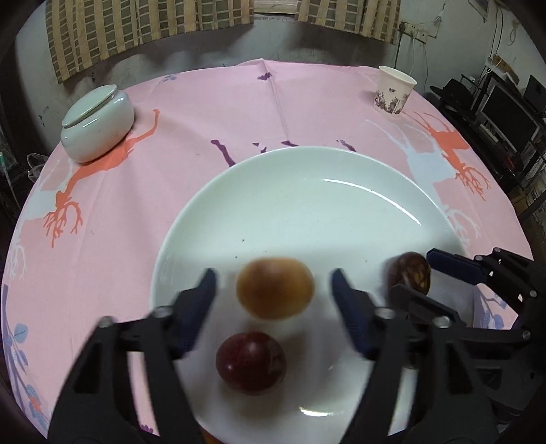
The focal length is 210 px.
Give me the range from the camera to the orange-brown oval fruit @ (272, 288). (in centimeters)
10.9 centimetres.
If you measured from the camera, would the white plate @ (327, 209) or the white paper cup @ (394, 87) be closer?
The white plate.
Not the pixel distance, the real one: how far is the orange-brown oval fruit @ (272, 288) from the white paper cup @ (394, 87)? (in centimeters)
35.5 centimetres.
